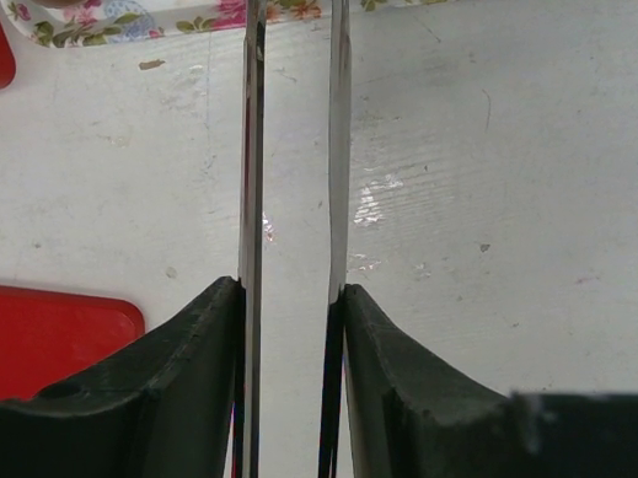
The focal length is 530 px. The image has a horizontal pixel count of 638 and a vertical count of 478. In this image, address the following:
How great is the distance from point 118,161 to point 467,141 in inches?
6.82

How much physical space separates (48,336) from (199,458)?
0.864ft

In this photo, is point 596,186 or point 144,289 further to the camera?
point 144,289

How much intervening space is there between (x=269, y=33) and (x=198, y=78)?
40 mm

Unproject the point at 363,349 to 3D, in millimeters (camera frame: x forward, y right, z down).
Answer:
(95, 8, 20)

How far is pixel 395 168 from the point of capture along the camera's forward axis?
259 mm

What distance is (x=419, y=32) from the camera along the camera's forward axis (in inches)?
9.17

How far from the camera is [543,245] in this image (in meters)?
0.27

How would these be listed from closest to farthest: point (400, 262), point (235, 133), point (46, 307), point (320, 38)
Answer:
1. point (320, 38)
2. point (235, 133)
3. point (400, 262)
4. point (46, 307)

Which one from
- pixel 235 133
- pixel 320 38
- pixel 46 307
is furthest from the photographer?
pixel 46 307

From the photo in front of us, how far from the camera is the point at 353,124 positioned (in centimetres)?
25.1

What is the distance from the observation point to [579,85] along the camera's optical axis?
9.30 inches

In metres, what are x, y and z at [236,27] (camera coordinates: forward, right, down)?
(0.237, -0.037, -0.095)

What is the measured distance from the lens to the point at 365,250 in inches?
10.92

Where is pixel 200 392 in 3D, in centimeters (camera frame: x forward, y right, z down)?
(9.0, -2.0, 2.6)

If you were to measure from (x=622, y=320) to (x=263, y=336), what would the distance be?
193 millimetres

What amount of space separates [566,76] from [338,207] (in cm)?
11.9

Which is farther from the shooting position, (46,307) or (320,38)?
(46,307)

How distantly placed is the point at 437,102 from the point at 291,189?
0.08 metres

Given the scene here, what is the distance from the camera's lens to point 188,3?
0.23 meters

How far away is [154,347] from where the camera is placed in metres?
0.09

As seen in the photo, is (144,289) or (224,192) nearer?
(224,192)

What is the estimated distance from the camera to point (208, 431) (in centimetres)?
9.7
